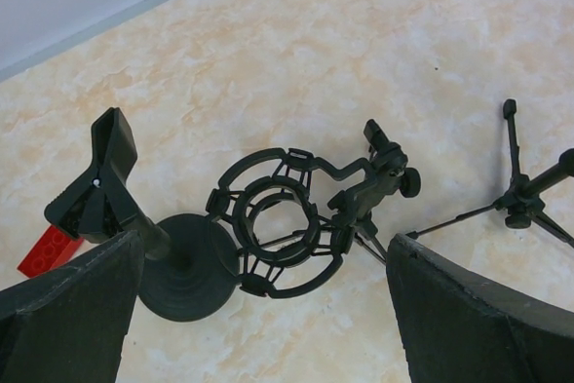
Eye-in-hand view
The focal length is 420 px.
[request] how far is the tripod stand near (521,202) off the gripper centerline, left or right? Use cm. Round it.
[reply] 25 centimeters to the right
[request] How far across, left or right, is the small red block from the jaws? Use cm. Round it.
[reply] 21 centimeters to the left
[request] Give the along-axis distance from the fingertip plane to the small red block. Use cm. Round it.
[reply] 15 centimeters
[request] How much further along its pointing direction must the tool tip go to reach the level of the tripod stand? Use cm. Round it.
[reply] 17 centimeters
